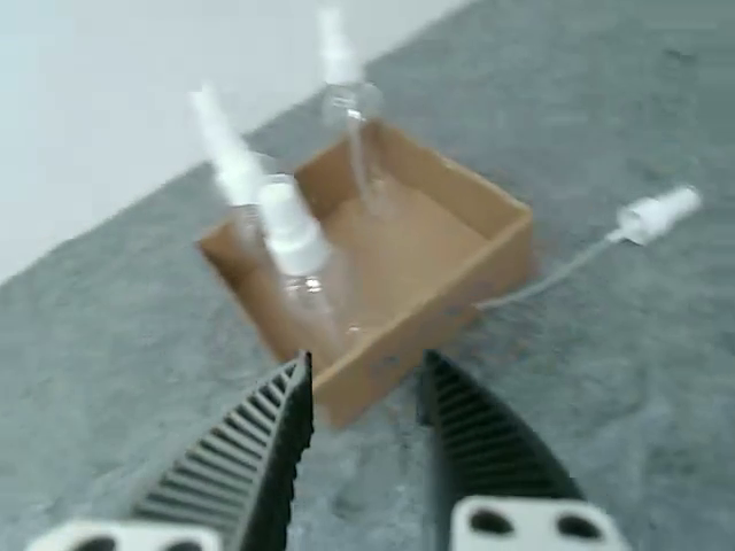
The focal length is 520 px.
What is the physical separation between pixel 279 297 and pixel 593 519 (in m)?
0.372

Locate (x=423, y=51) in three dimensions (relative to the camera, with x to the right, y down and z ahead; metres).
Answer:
(0.061, -0.243, 0.552)

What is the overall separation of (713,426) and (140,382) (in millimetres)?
389

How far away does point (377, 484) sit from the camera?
30.9 cm

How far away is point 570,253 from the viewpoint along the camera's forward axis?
0.362 metres

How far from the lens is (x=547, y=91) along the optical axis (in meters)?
0.463

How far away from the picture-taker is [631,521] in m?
0.257

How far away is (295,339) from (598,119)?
11.95 inches

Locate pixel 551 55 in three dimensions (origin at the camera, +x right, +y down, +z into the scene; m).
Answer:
(0.174, -0.209, 0.486)

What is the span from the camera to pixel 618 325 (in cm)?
31.8

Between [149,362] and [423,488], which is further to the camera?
[149,362]

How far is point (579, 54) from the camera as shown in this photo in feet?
1.562

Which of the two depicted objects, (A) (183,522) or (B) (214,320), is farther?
(B) (214,320)

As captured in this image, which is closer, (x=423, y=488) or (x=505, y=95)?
(x=423, y=488)

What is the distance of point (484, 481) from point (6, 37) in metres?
0.519

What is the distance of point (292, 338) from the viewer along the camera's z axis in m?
0.403

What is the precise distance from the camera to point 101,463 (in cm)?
38.6
